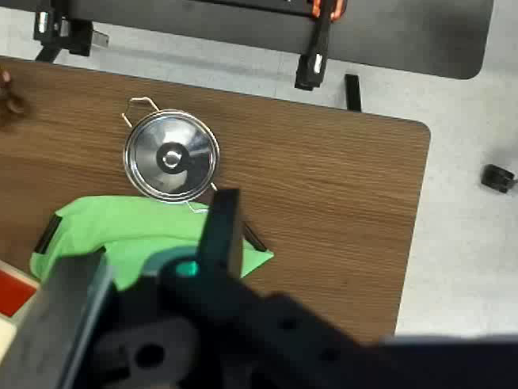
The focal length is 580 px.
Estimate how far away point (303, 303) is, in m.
0.68
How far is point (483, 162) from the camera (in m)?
1.38
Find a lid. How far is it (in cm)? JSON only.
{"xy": [170, 151], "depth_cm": 63.6}
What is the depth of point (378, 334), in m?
0.69
